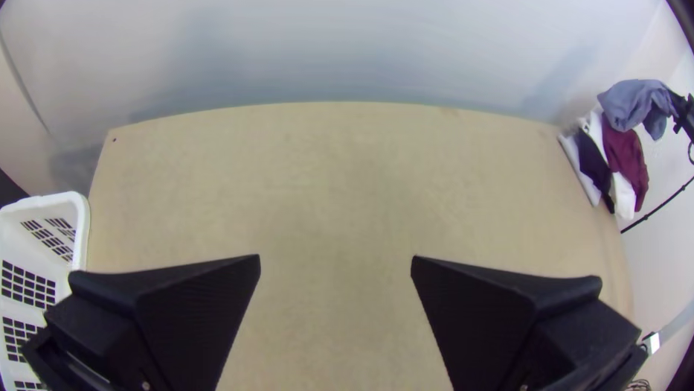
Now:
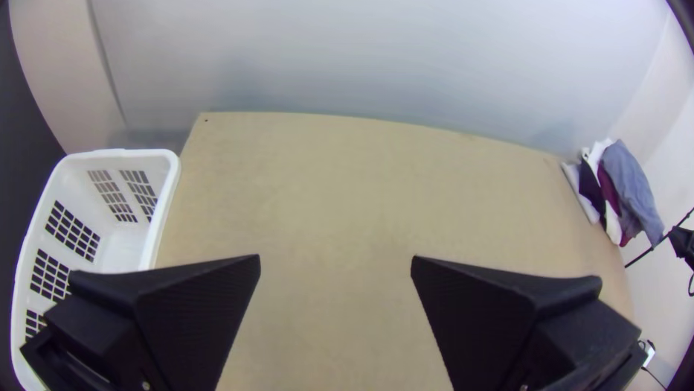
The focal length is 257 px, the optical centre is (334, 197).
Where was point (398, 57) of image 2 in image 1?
[350, 15]
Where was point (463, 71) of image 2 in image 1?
[439, 27]
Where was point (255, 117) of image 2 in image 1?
[166, 124]
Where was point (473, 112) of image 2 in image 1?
[451, 76]
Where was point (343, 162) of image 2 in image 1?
[279, 175]
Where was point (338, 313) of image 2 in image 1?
out of view
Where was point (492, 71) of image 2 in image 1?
[474, 26]
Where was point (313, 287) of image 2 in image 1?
[256, 367]
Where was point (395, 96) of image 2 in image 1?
[350, 64]
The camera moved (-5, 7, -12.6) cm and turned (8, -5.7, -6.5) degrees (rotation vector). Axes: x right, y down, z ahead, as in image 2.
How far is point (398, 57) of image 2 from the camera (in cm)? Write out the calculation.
Match in image 1: (350, 15)
Lens distortion: too large to triangulate
Depth by eye ~ 51.3 cm
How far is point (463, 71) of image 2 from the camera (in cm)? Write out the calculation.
Match in image 1: (439, 27)
Lens distortion: too large to triangulate
Depth by eye ~ 52.5 cm
